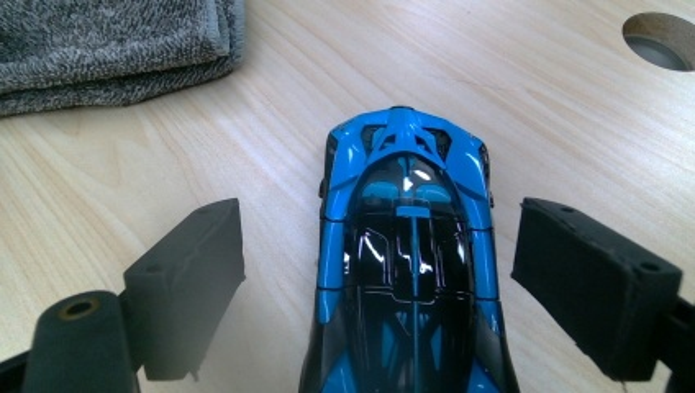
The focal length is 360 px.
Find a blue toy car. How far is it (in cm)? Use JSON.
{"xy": [408, 326], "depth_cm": 8.9}
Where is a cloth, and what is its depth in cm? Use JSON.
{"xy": [95, 53], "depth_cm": 16.4}
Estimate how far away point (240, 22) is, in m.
0.187
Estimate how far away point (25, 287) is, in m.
0.144
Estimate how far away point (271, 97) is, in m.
0.188
